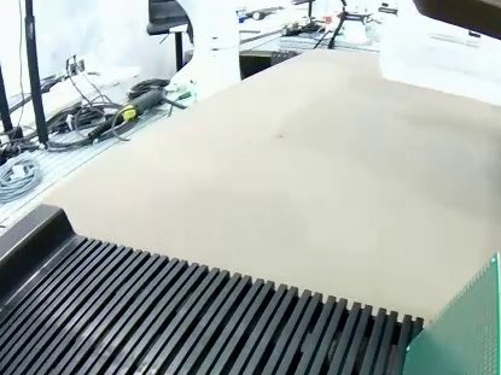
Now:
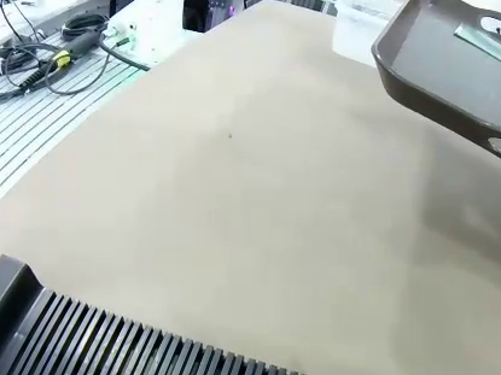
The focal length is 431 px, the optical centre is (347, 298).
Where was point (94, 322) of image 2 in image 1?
[119, 259]
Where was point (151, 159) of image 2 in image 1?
[202, 155]
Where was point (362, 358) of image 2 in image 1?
[419, 301]
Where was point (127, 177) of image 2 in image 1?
[177, 168]
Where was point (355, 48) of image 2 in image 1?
[402, 72]
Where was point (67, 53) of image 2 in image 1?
[131, 107]
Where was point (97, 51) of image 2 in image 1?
[162, 107]
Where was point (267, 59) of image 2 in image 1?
[318, 86]
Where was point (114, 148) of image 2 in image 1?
[167, 150]
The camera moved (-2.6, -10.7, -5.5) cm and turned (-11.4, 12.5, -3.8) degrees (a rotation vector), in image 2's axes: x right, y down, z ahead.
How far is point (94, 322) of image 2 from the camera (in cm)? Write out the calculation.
Match in image 1: (119, 259)
Lens distortion: too large to triangulate
Depth ≈ 27.5 cm
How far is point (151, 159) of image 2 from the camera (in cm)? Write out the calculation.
Match in image 1: (202, 155)
Lens distortion: too large to triangulate
Depth ≈ 41.9 cm
